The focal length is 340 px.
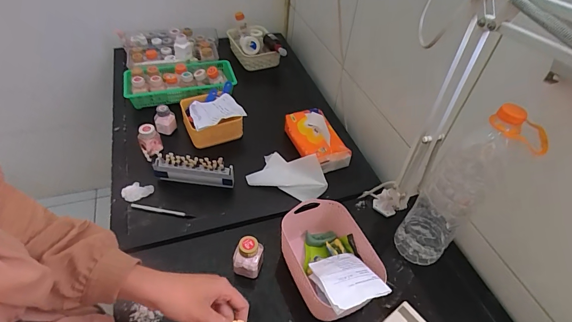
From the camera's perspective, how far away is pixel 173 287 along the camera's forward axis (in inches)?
15.18

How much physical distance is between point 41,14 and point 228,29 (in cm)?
75.5

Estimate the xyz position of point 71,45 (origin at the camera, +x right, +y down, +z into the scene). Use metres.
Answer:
(-0.876, -0.473, 1.375)

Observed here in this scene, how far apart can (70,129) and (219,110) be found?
419 mm

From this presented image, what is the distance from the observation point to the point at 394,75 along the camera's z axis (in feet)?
3.584

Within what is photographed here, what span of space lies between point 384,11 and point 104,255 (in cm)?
73.8

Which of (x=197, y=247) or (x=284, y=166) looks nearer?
(x=197, y=247)

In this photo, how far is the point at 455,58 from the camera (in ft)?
1.378

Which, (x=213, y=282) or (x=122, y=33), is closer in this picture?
(x=213, y=282)

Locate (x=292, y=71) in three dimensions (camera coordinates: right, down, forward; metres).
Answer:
(0.022, -0.326, 1.231)

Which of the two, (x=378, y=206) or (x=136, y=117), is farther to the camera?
(x=136, y=117)

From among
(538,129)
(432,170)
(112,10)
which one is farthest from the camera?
(112,10)

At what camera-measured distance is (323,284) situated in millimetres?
477

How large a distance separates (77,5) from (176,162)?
102.0cm

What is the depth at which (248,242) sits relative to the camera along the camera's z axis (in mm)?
521

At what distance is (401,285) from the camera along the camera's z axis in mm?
684

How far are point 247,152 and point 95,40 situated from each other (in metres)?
0.923

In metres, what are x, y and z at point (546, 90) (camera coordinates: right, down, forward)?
(0.341, -0.092, 0.441)

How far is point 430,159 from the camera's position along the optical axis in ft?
1.752

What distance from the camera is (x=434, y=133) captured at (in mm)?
501

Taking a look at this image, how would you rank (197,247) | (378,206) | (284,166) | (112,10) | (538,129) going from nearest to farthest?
1. (538,129)
2. (197,247)
3. (378,206)
4. (284,166)
5. (112,10)

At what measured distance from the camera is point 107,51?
1332mm

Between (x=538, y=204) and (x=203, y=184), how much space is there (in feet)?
2.148
